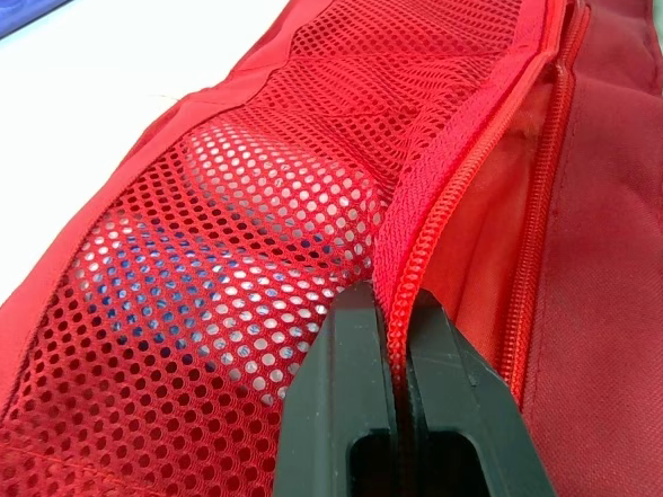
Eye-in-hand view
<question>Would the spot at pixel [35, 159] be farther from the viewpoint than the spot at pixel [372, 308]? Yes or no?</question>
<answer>yes</answer>
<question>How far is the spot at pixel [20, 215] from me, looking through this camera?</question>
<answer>16.9 cm</answer>
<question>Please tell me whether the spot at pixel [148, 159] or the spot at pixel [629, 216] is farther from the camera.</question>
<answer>the spot at pixel [148, 159]</answer>
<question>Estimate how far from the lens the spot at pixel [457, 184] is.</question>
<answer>8.1 cm</answer>
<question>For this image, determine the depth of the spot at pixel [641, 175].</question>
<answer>11.9 cm</answer>
